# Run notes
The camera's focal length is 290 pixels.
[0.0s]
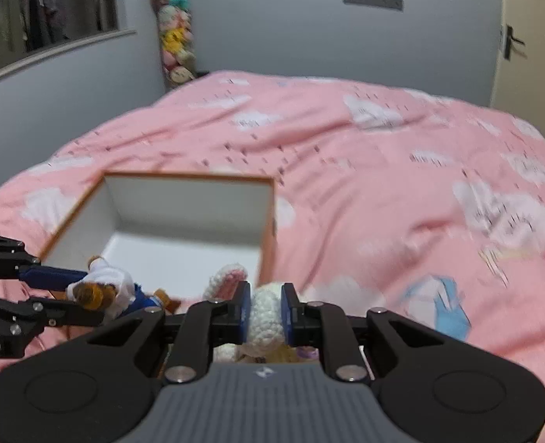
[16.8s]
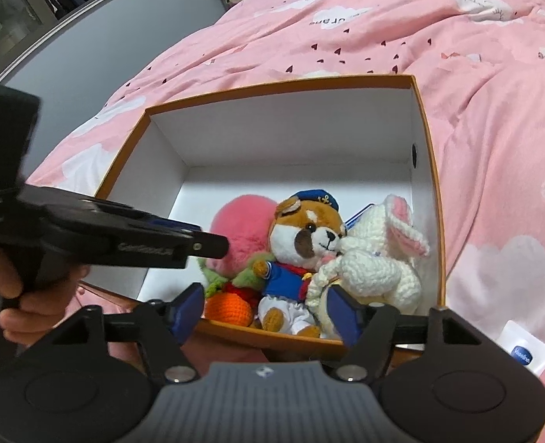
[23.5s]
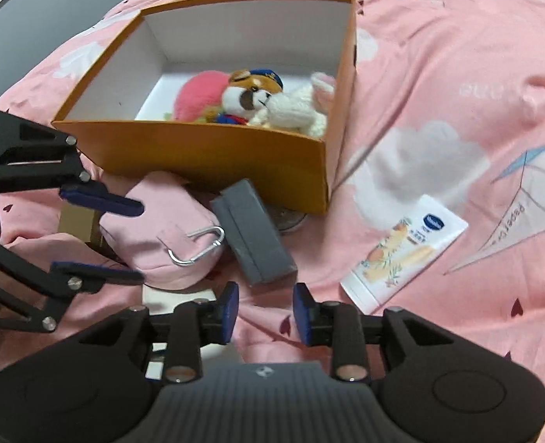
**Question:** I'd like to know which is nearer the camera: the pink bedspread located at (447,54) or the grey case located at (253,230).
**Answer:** the grey case

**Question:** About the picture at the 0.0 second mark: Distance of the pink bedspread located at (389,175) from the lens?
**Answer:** about 0.482m

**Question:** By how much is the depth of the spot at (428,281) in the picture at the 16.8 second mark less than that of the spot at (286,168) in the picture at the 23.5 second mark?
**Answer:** 0.055m

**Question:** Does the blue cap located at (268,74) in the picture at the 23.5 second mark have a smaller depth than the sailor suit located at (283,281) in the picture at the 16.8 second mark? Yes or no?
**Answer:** no

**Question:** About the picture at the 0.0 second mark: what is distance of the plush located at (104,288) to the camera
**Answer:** about 0.164m

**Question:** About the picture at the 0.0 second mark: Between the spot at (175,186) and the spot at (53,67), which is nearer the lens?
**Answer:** the spot at (175,186)

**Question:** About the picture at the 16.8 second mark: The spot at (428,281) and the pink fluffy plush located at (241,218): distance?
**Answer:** about 0.160m

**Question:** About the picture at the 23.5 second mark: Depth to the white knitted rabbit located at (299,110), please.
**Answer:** about 0.221m

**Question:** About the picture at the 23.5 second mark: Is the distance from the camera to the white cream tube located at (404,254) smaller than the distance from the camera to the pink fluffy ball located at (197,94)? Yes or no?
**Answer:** yes

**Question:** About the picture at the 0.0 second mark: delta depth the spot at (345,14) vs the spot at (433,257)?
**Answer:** about 1.286m

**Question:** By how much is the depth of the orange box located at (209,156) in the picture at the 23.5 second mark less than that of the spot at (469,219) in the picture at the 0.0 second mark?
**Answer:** 0.153m

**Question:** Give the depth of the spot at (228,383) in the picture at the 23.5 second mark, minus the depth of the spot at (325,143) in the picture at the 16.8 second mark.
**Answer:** -0.256m

